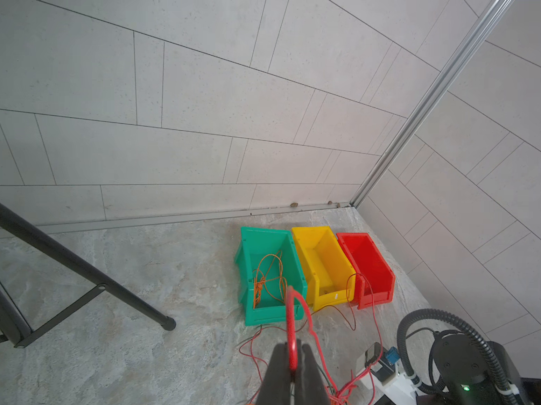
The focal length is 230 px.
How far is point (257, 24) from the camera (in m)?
0.374
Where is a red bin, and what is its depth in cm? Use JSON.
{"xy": [357, 245], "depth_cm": 66.5}
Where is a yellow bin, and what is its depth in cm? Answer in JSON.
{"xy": [327, 265], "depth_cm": 61.6}
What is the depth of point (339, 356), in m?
0.477
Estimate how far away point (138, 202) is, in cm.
50.2
